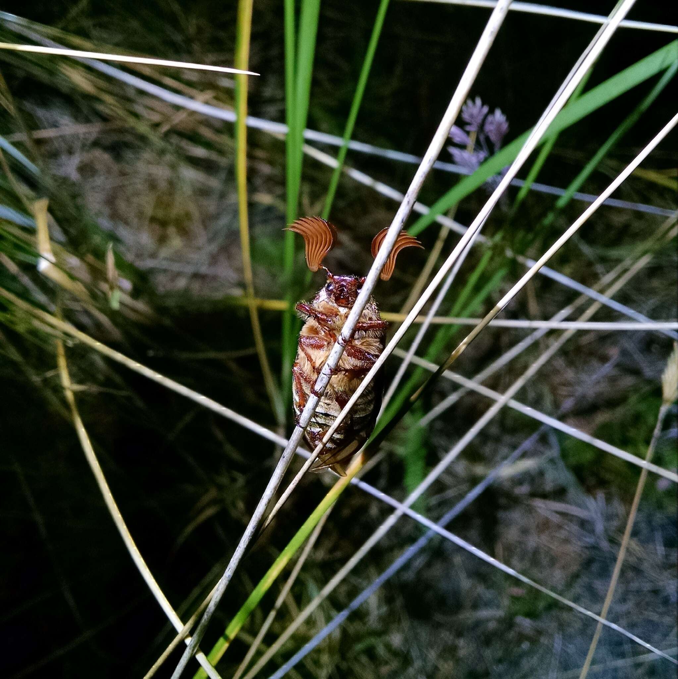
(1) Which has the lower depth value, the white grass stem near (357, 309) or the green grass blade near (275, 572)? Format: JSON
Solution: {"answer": "white grass stem"}
